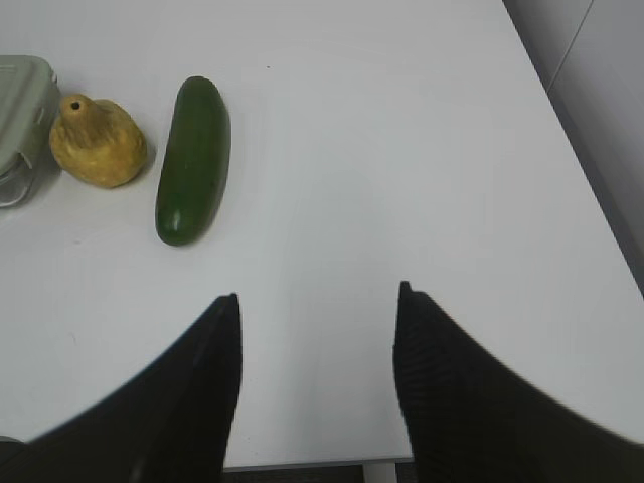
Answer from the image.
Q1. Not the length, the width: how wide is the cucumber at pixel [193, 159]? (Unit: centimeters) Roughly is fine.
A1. around 5 cm

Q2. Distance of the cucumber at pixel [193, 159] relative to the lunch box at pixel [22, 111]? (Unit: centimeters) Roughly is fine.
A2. around 14 cm

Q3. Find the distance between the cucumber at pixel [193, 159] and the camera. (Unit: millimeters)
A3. around 400 mm

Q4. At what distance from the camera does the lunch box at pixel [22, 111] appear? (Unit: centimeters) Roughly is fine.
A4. around 39 cm

